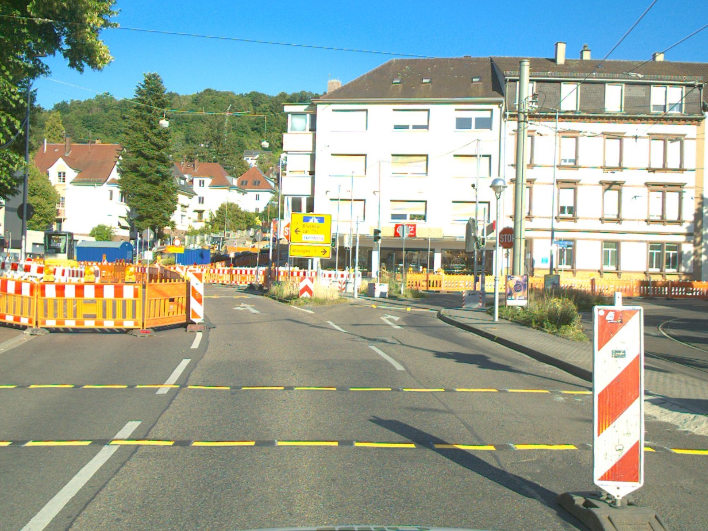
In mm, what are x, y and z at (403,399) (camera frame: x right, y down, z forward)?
(566, 1475, 8284)

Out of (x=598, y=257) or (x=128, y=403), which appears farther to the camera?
(x=598, y=257)

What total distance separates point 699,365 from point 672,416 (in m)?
6.05

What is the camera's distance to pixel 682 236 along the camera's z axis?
48.1 meters

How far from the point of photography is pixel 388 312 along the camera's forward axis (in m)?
23.5

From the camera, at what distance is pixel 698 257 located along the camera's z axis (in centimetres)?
4810

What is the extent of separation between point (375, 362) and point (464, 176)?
3864 centimetres

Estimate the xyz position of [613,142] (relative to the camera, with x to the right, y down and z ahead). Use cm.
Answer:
(1742, -785, 4836)

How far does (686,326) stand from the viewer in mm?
22077

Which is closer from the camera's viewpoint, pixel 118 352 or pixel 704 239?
pixel 118 352

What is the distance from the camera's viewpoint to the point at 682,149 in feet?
158

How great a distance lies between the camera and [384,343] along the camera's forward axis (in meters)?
14.2

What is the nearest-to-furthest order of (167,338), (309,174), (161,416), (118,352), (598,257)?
1. (161,416)
2. (118,352)
3. (167,338)
4. (598,257)
5. (309,174)

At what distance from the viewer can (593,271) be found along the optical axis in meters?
48.1

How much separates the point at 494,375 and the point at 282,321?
965cm

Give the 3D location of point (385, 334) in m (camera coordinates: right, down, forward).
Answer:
(0.69, 1.46, 15.88)

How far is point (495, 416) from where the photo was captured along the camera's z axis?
7.43m

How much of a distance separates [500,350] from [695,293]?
33.1 meters

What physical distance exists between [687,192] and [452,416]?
46.4 m

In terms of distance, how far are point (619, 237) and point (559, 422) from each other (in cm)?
4396

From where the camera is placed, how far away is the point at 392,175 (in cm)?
4929

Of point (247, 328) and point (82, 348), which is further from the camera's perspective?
point (247, 328)

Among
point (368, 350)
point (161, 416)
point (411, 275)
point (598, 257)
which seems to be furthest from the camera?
point (598, 257)
